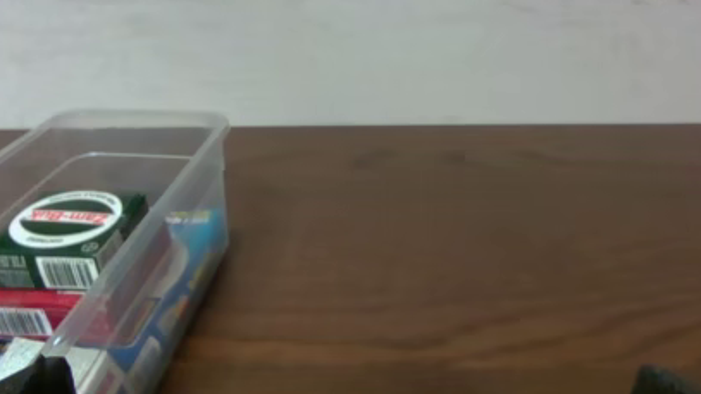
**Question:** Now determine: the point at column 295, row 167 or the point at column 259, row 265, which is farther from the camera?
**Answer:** the point at column 295, row 167

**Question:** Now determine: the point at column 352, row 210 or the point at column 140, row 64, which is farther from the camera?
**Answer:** the point at column 140, row 64

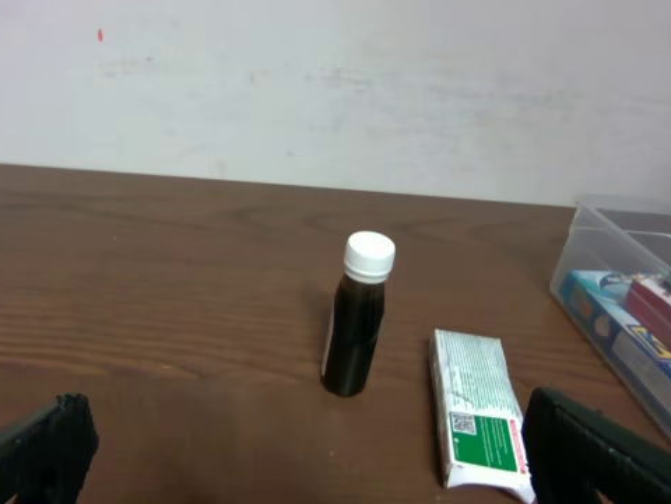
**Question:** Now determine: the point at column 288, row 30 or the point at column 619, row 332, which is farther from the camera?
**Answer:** the point at column 288, row 30

